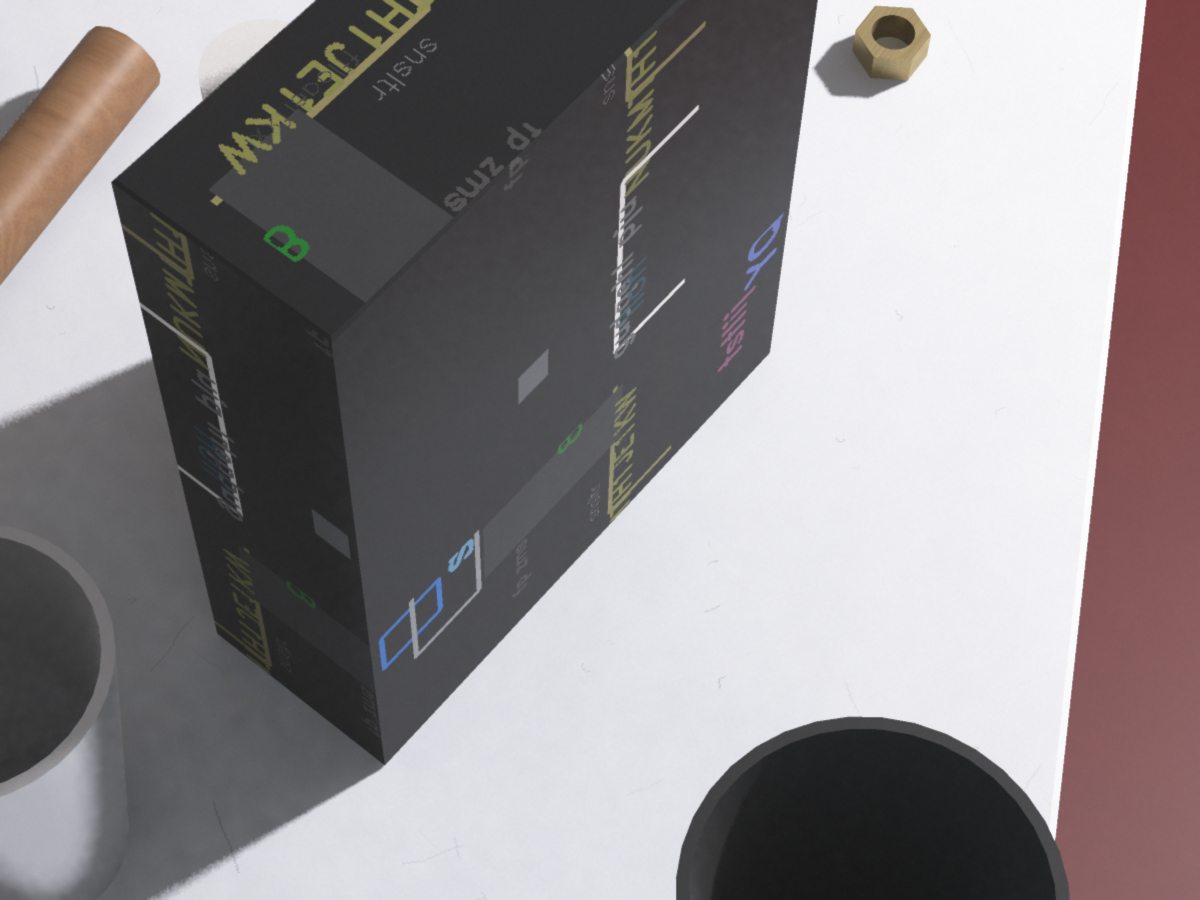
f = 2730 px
excess range of the spot at pixel <1179, 465> relative to the nut @ <897, 28> = 0.962 m
the spot at pixel <315, 516> depth estimate = 0.591 m
point-to-point distance the box @ <453, 310>–the nut @ <897, 28> = 0.294 m
the spot at pixel <315, 516>–the spot at pixel <1087, 523> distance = 0.237 m
the box @ <453, 310> distance from viewpoint = 0.554 m
sensor-to-spot at pixel <88, 106> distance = 0.762 m
farther of the spot at pixel <1087, 523> and the spot at pixel <735, 94> = the spot at pixel <1087, 523>
measured depth of the spot at pixel <20, 893> = 0.639 m
